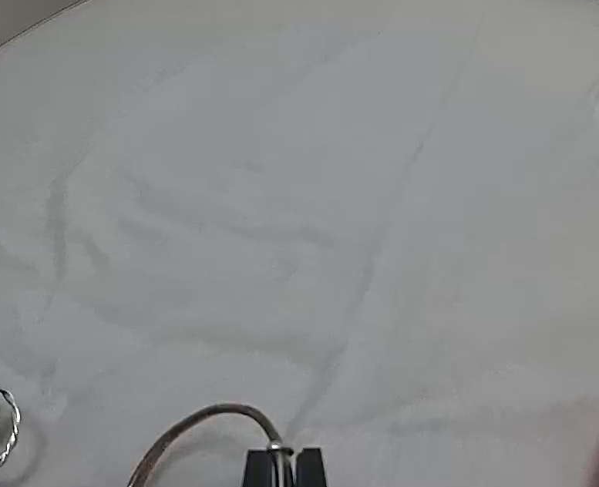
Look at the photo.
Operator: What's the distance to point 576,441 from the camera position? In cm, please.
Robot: 15.7 cm.
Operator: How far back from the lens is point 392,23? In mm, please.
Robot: 509 mm.
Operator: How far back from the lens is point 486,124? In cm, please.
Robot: 33.1 cm.
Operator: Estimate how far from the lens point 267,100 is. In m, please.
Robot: 0.366 m.
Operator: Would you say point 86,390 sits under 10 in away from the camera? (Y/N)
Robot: Y.
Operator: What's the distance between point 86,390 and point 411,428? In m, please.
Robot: 0.140 m.
